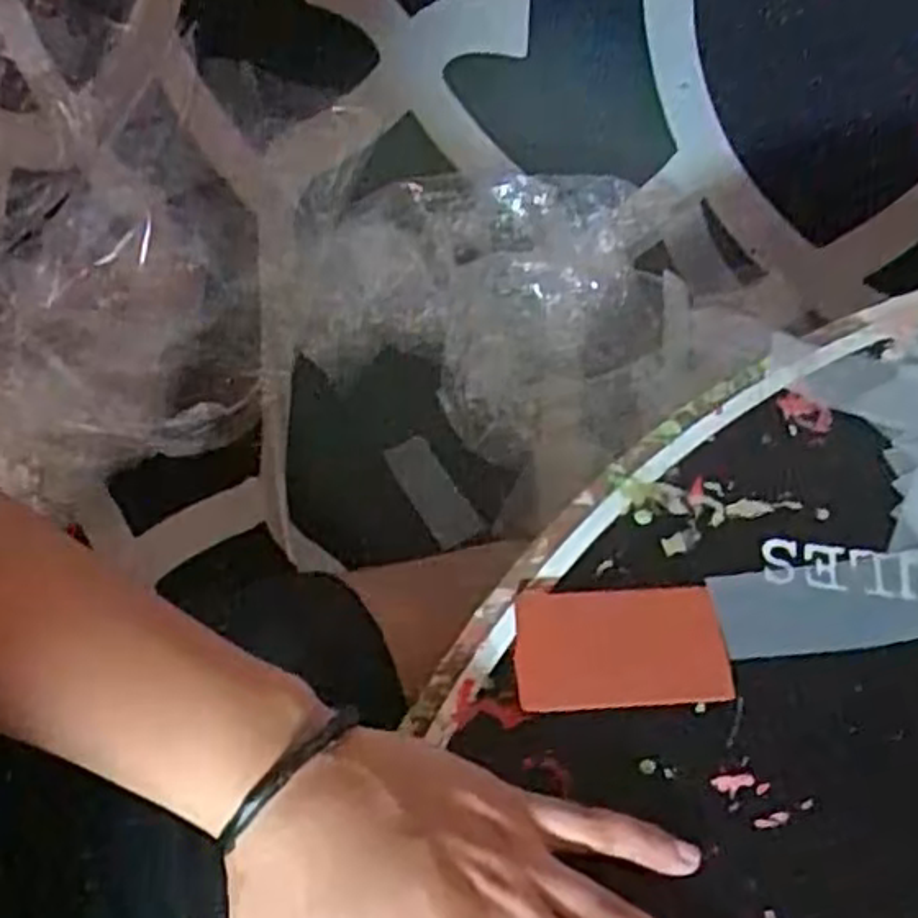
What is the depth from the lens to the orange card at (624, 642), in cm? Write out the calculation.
Opposite edges: (513, 656), (726, 645)
Physical size across the view: about 8.9 cm
Size in the image = sqrt((726 - 513)^2 + (656 - 645)^2) = 213 px
Focal length: about 980 px
Depth = focal length * physical size / size in the image = 980 * 8.9 / 213 = 40.9 cm
